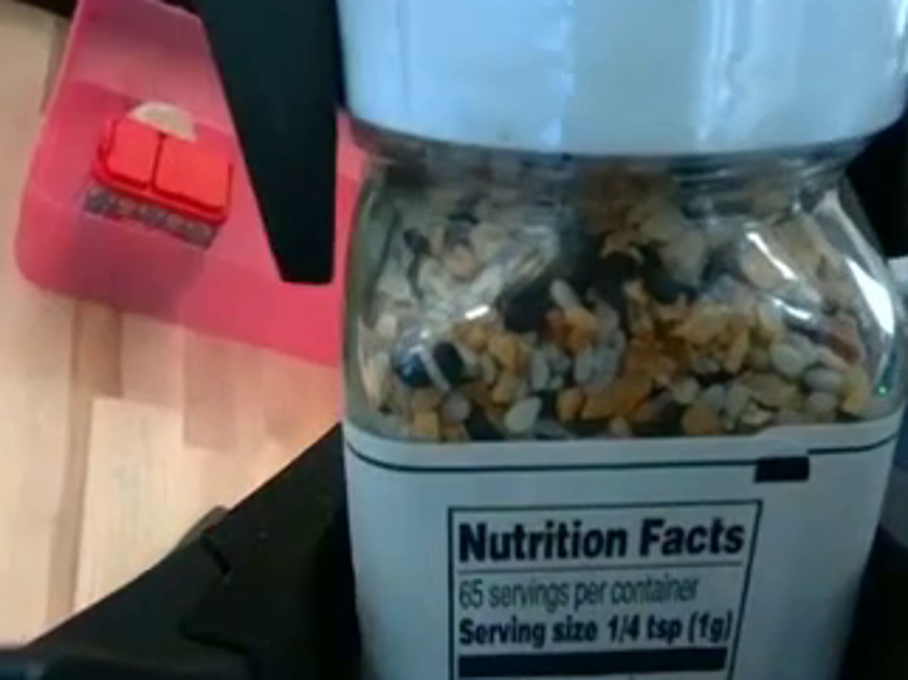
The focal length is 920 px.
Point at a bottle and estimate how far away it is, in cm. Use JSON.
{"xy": [630, 57], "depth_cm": 5.4}
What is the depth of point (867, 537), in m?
0.073
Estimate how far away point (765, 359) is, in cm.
6.3
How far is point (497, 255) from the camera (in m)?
0.063
